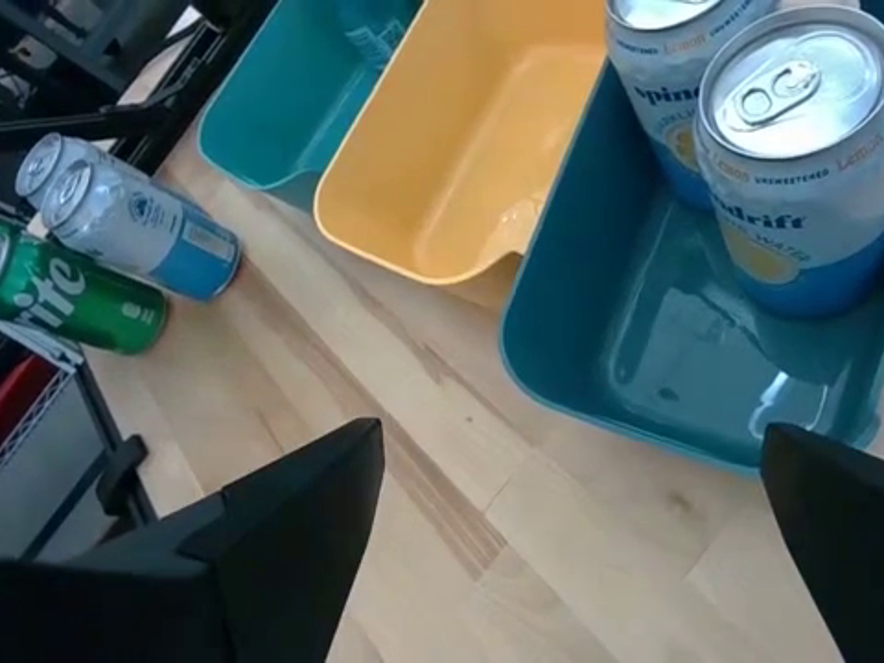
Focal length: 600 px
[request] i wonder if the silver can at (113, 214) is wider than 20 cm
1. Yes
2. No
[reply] 2
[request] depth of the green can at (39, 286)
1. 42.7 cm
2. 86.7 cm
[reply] 1
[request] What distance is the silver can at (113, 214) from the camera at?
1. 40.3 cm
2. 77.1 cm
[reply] 1
